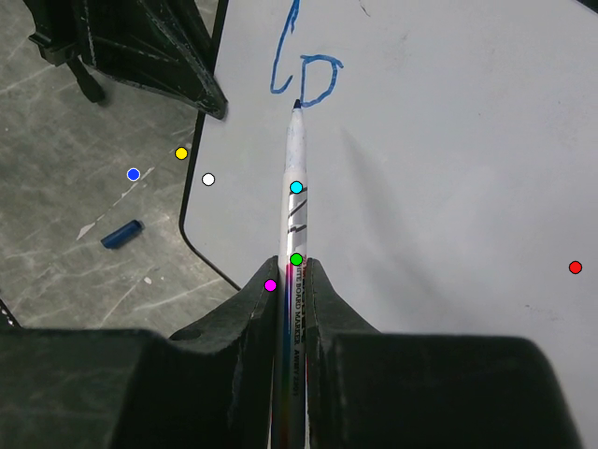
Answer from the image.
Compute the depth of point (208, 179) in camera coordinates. 10.9 inches
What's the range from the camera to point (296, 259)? 5.0 inches
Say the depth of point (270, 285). 4.5 inches
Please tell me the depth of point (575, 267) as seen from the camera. 6.6 inches
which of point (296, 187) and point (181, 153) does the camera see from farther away Point (181, 153)
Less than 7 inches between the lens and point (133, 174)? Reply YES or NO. NO
